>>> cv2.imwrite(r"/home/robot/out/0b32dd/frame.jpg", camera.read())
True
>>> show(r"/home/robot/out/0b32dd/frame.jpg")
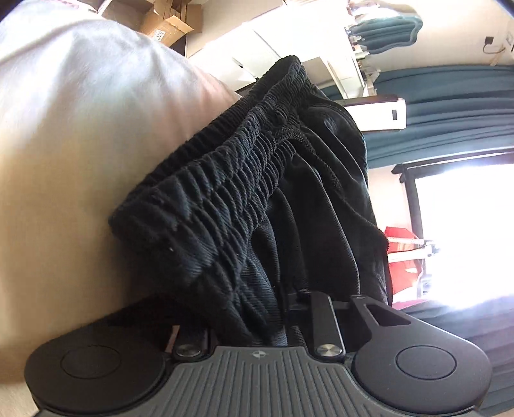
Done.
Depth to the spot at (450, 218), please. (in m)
about 1.46 meters
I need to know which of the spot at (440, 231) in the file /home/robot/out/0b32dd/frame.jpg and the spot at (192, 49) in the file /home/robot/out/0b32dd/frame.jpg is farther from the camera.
the spot at (440, 231) in the file /home/robot/out/0b32dd/frame.jpg
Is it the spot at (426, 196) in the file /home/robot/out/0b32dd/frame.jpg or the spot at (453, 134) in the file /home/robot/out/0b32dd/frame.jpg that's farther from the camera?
the spot at (426, 196) in the file /home/robot/out/0b32dd/frame.jpg
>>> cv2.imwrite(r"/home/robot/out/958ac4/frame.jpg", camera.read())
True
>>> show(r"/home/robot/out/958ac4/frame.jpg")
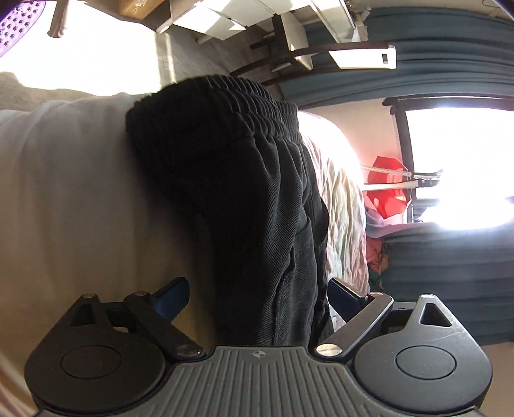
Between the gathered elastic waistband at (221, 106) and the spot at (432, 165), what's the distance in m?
about 2.12 meters
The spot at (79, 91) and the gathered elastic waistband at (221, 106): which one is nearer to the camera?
the gathered elastic waistband at (221, 106)
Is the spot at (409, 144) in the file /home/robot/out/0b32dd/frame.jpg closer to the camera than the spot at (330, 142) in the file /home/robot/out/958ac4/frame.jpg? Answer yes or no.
no
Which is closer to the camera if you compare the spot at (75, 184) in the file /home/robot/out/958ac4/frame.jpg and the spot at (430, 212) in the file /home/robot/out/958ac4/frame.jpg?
the spot at (75, 184) in the file /home/robot/out/958ac4/frame.jpg
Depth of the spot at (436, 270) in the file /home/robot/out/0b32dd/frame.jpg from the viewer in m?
about 1.49 meters
